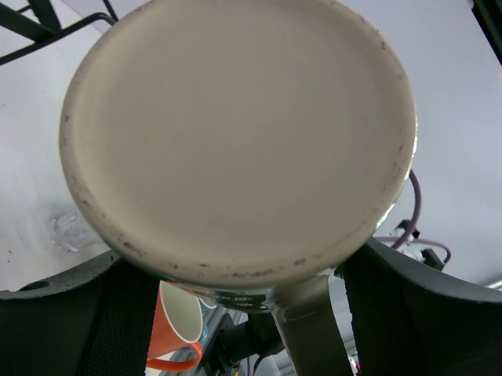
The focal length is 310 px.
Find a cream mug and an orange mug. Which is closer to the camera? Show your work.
Cream mug: pixel (238, 135), depth ≈ 7.1 cm
Orange mug: pixel (169, 325), depth ≈ 28.8 cm
Comparison: 7.1 < 28.8
Closer to the camera: cream mug
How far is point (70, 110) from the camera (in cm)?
7.3
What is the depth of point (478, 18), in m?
0.817
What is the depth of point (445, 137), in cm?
83.5
